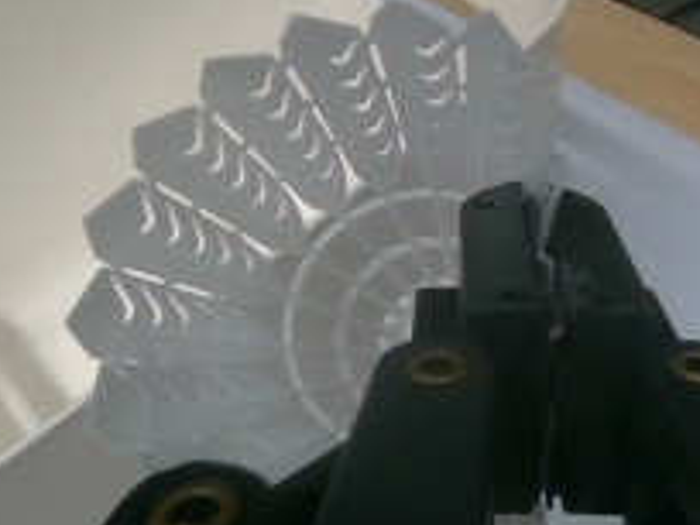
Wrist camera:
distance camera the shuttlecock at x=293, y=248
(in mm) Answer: About 168mm.
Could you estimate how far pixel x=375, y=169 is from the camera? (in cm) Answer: About 16.6cm.
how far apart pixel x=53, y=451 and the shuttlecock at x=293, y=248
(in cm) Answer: About 6.5cm.
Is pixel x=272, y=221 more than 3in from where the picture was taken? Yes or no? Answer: Yes.
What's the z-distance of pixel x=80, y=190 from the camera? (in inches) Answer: About 14.1in.
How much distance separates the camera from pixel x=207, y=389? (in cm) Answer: About 16.1cm.
